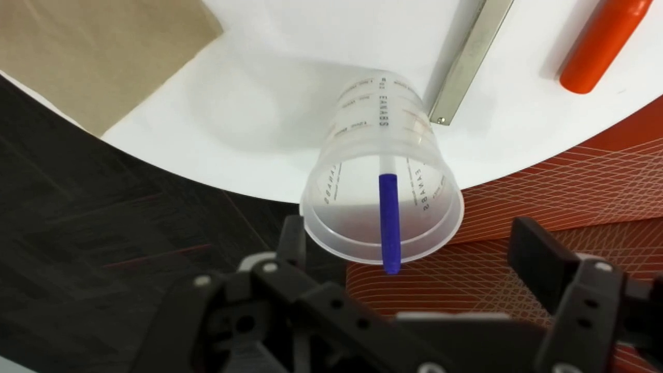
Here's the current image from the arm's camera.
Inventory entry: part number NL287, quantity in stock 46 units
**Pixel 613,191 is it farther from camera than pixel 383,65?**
yes

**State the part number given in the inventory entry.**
The part number is NL287.

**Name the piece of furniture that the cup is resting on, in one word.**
Table

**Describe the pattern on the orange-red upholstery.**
thin, pale crisscrossing lines

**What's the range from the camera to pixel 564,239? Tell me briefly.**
I'd estimate 0.776 m.

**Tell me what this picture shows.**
A gripper is positioned near a clear plastic cup with a blue stick across its opening, on a white surface with brown paper, a metal strip and a red cylindrical object nearby.

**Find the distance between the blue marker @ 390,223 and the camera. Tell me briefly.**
Somewhere near 0.248 m.

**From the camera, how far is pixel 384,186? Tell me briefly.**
Roughly 0.257 m.

